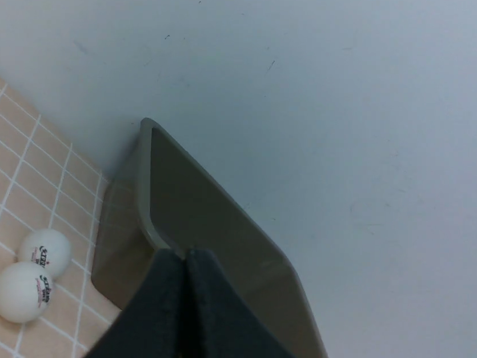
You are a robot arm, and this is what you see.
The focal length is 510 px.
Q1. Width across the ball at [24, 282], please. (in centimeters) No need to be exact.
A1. roughly 4 centimeters

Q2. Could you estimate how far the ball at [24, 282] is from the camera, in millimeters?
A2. roughly 337 millimeters

